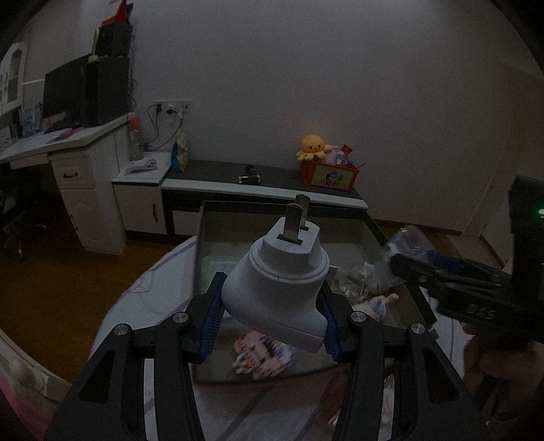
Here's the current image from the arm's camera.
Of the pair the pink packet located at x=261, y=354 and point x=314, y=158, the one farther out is point x=314, y=158.
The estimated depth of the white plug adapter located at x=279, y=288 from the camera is 82 mm.
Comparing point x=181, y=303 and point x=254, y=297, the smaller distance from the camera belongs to point x=254, y=297.
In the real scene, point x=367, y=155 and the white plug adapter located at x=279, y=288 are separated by 1562 mm, point to point.
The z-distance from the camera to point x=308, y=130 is 1227 mm.
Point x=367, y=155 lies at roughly 1360 mm from the camera.
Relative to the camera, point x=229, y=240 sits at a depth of 312 mm.
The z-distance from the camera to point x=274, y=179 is 1210 mm.
